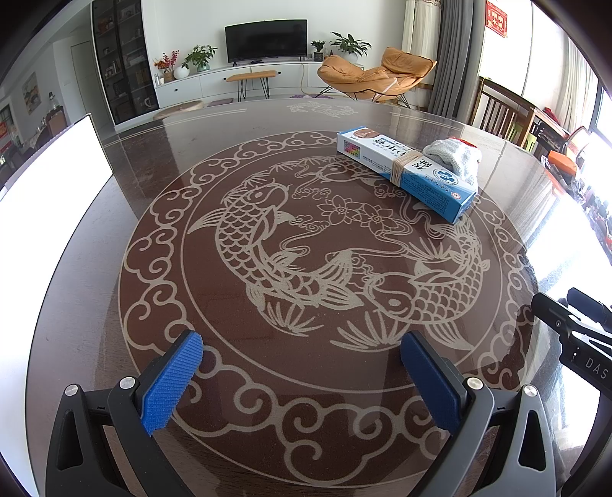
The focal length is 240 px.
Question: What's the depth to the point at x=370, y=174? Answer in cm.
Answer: 20.6 cm.

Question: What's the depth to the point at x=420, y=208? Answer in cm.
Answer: 17.8 cm.

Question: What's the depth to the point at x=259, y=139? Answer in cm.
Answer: 25.4 cm.

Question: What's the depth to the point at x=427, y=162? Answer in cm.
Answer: 17.8 cm.

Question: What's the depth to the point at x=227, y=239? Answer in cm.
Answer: 15.7 cm.

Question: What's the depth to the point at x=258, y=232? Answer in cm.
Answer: 16.1 cm.

